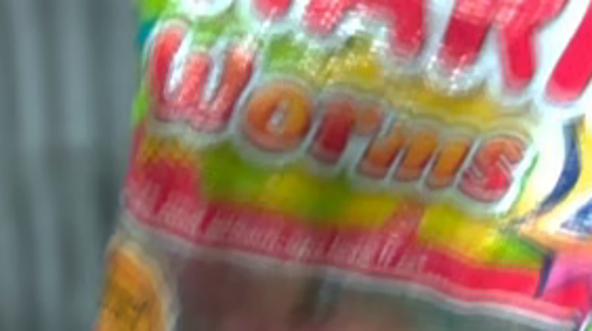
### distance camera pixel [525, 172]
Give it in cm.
11.5 centimeters, roughly.

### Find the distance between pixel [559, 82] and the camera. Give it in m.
Looks like 0.112 meters.

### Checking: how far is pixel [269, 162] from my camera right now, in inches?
The camera is 4.5 inches from pixel [269, 162].

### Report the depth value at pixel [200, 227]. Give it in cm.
Maybe 11.8 centimeters.

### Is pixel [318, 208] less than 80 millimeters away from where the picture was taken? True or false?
False.

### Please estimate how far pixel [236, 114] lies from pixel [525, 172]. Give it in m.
0.049 meters

